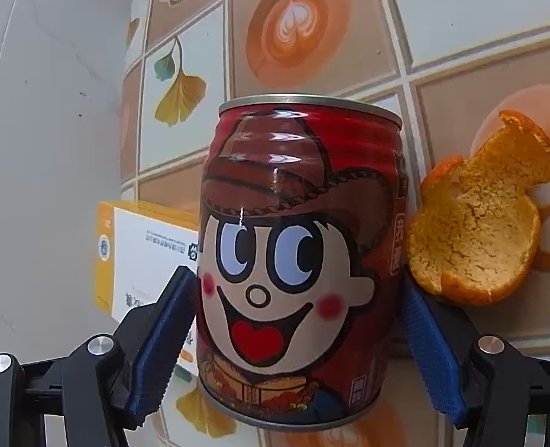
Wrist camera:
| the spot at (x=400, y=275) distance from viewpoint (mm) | 101 |
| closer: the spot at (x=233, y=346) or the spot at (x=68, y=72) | spot at (x=233, y=346) |
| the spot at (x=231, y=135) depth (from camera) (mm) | 95 |
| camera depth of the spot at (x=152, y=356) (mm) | 81 |
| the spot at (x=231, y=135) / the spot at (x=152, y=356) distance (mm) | 61 |
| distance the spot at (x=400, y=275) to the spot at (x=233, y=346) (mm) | 51 |
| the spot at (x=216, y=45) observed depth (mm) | 202 |
